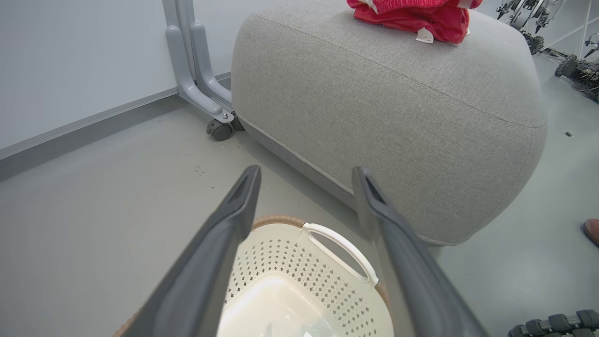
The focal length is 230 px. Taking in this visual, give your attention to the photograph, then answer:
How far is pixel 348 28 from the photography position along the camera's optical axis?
0.362 metres

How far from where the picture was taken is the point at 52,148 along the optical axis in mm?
517

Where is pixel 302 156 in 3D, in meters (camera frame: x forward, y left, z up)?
(0.457, -0.004, 0.011)

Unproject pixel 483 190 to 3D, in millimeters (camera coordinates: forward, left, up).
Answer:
(293, -240, -38)

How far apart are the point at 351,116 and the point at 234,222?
303 millimetres

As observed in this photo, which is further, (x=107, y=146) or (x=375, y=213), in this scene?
(x=107, y=146)

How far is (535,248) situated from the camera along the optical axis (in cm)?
53.3

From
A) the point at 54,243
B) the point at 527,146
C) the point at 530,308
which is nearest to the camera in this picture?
the point at 527,146

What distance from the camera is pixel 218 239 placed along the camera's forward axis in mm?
68

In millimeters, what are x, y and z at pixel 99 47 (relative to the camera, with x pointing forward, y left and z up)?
(459, 420, 239)

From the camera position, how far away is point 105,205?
0.446 metres

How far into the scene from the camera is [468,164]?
0.941 feet

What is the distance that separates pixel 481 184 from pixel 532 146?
0.243 feet

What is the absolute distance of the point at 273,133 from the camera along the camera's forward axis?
1.568 ft

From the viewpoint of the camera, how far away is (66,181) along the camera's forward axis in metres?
0.468

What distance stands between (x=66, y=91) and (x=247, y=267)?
0.518m

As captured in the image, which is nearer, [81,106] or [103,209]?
[103,209]

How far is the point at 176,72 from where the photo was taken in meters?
0.616

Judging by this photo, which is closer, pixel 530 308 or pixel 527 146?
pixel 527 146

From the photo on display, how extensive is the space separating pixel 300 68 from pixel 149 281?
1.417 feet

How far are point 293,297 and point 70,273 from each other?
1.221ft

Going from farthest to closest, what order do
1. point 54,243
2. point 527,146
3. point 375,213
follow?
point 54,243
point 527,146
point 375,213

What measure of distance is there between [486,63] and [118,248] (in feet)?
2.196
